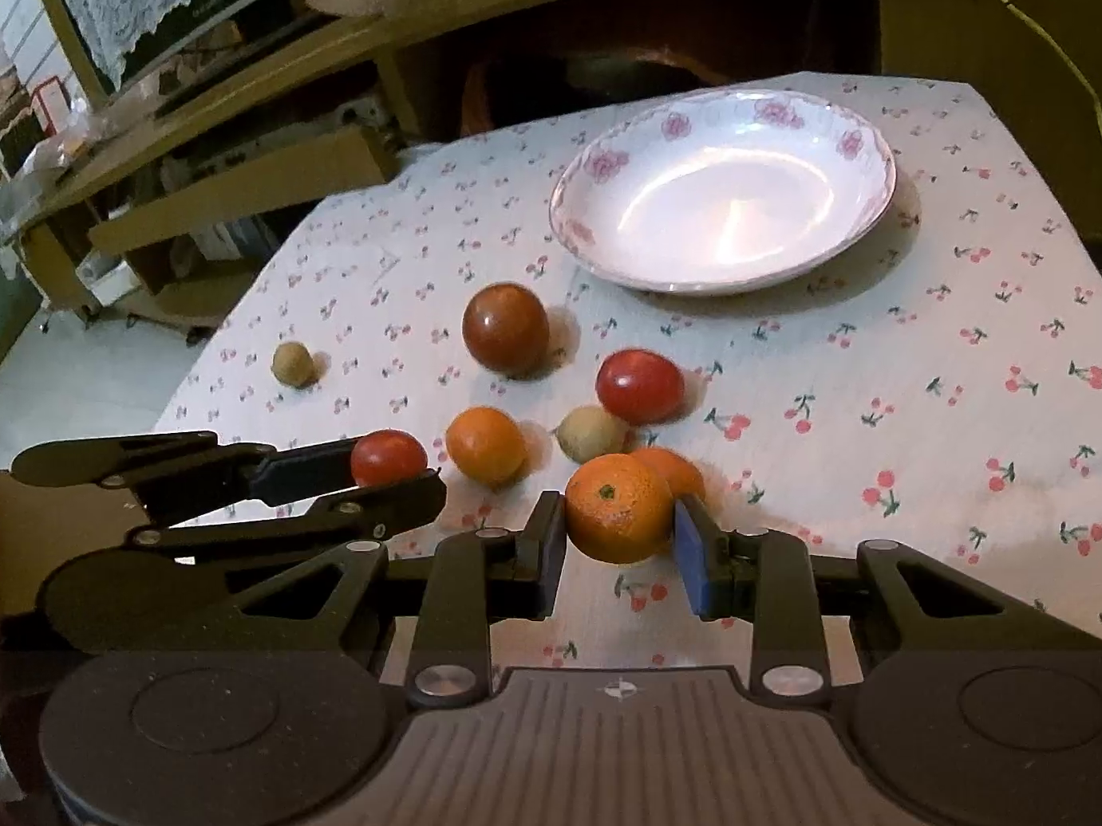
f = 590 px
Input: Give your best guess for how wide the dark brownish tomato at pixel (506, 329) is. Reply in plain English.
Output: The true width of the dark brownish tomato at pixel (506, 329) is 40 mm.
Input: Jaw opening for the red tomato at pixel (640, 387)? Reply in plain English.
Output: A gripper closing on the red tomato at pixel (640, 387) needs an opening of about 36 mm.
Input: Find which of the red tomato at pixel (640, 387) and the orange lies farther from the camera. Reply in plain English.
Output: Between the orange and the red tomato at pixel (640, 387), the one that lies farther from the camera is the red tomato.
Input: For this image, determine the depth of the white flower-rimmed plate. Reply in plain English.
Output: The distance from the camera to the white flower-rimmed plate is 333 mm.
